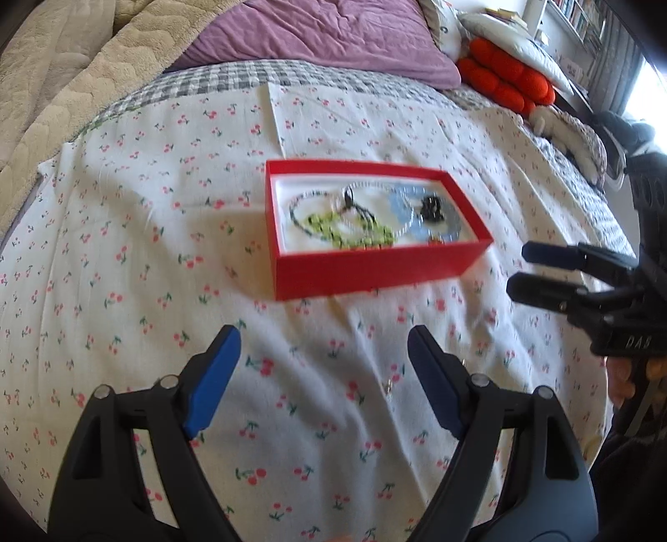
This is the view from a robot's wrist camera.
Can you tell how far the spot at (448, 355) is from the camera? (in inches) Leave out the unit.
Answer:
3.3
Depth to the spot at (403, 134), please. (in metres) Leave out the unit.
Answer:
0.330
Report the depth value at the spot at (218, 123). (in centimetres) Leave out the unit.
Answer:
26.2
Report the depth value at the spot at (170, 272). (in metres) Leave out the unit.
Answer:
0.159
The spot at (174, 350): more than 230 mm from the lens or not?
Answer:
no
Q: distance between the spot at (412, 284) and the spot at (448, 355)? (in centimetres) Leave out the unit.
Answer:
12.4
